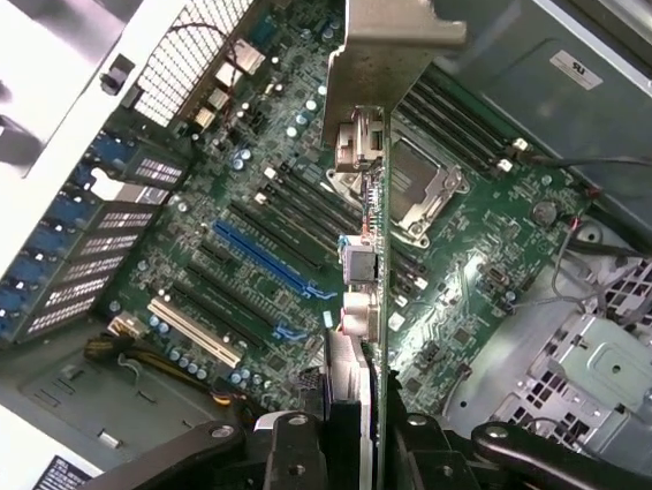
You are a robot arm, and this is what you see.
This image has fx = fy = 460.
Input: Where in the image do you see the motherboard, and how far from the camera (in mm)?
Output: (x=300, y=204), 373 mm
